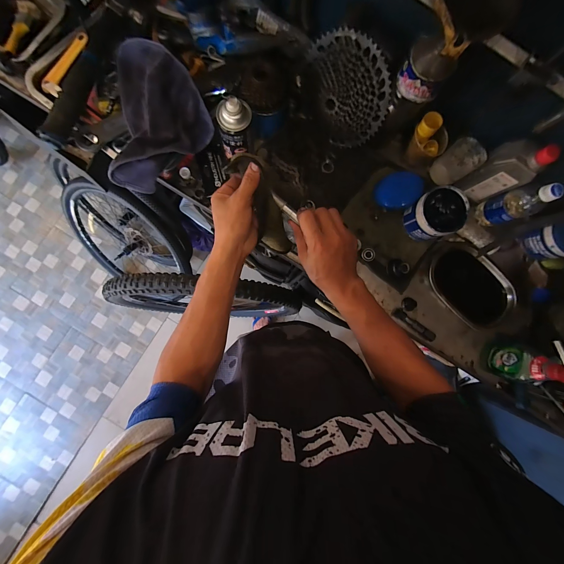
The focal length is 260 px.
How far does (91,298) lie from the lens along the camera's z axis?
143.6 centimetres

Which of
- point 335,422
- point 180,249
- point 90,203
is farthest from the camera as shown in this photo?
point 90,203

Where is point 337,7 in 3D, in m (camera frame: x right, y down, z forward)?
(0.096, -0.477, 0.447)

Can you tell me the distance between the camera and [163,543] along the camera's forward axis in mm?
160

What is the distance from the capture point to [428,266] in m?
0.609

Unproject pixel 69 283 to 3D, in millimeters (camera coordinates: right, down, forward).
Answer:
(-1168, 6, 1417)

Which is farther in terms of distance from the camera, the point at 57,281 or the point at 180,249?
the point at 57,281

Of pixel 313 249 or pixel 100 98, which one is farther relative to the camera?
pixel 100 98

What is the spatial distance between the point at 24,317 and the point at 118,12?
1.569 meters

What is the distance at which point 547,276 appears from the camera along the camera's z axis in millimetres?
617

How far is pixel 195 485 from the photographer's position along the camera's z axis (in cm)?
19.0

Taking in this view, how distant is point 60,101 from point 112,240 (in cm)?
110.7

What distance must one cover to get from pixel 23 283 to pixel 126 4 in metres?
1.521

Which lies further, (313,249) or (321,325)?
(321,325)

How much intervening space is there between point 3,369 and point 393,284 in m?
1.949

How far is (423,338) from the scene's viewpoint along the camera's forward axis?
59.2 cm

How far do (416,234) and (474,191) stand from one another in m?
0.170

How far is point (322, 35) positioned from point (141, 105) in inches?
14.40

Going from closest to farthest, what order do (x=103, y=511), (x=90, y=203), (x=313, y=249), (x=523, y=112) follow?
1. (x=103, y=511)
2. (x=313, y=249)
3. (x=523, y=112)
4. (x=90, y=203)

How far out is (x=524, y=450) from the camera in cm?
87.9

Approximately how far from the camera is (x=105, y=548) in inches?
6.41

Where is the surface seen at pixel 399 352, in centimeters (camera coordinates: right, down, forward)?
(17.7, 10.6, 38.7)

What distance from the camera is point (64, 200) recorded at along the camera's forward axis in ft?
3.532
